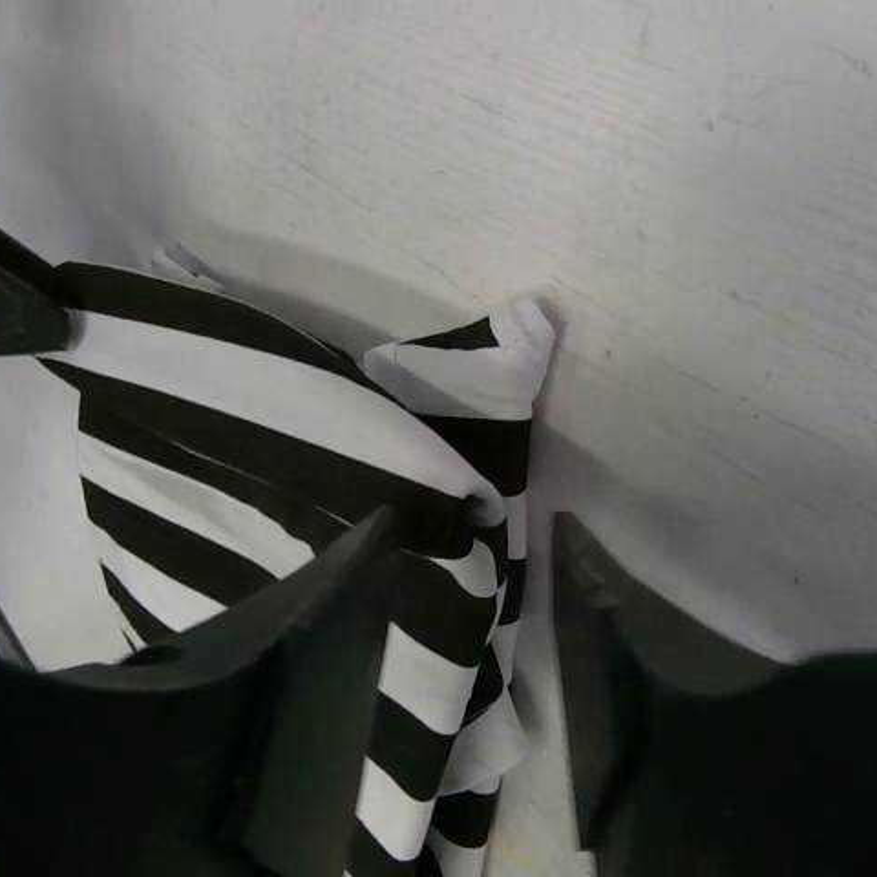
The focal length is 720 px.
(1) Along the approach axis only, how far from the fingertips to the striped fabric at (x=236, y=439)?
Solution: 44mm
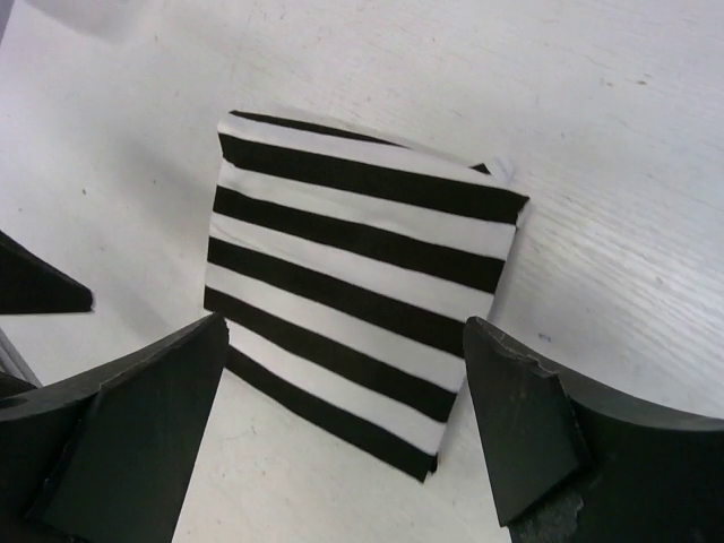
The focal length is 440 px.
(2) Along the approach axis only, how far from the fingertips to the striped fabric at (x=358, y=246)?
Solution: 130mm
